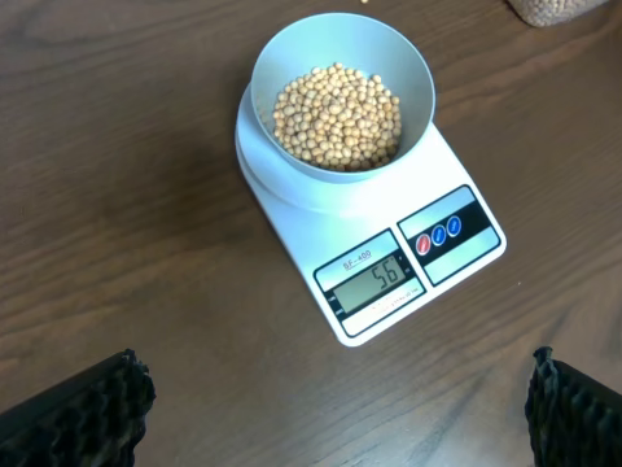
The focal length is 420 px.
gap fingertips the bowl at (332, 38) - 0.269 meters
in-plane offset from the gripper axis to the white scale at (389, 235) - right: 0.035 meters, down: 0.066 meters
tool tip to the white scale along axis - 0.209 meters
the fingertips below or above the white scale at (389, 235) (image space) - below
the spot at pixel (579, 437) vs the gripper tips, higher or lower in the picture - lower
